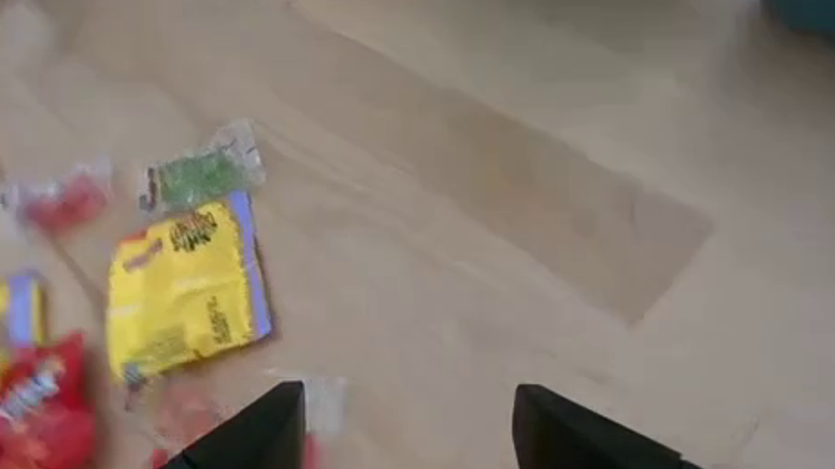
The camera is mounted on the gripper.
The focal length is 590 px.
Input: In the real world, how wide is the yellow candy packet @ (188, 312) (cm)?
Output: It's about 7.6 cm across.
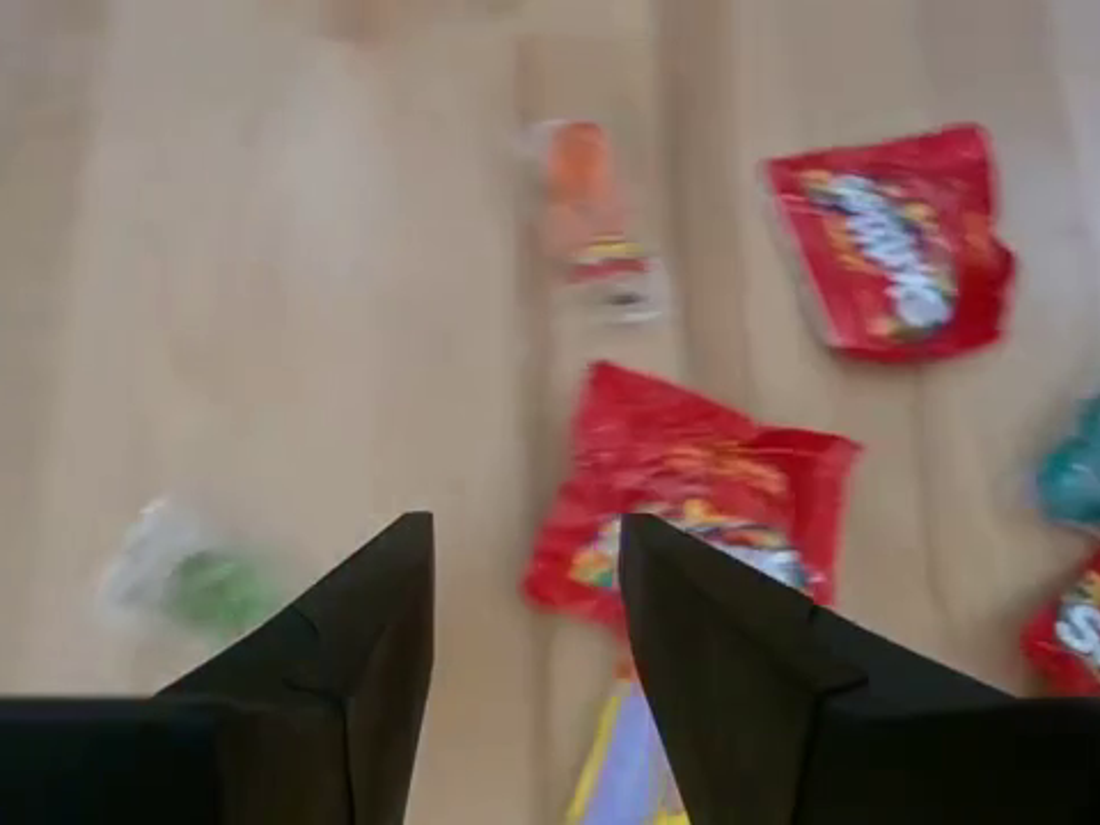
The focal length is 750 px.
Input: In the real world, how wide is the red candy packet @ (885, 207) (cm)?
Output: It's about 5.7 cm across.
